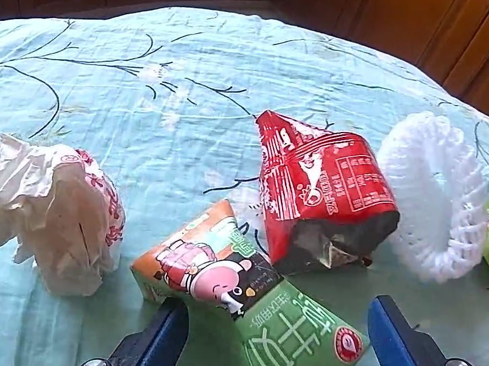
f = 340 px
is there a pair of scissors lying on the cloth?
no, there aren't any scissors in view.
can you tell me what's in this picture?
a crumpled whitish paper wrapper, a green carton with a cartoon character, a red shiny packet and a white foam net sit on a light blue cloth with a branch pattern, with dark gripper tips at the bottom edge.
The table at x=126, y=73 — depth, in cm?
That's 20.5 centimeters.
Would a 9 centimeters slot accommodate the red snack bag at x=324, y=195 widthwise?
Yes
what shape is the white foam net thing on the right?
a ring, like a donut
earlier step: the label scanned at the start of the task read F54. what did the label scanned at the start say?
it said F54.
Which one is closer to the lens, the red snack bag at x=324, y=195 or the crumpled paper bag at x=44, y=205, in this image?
Looks like the crumpled paper bag.
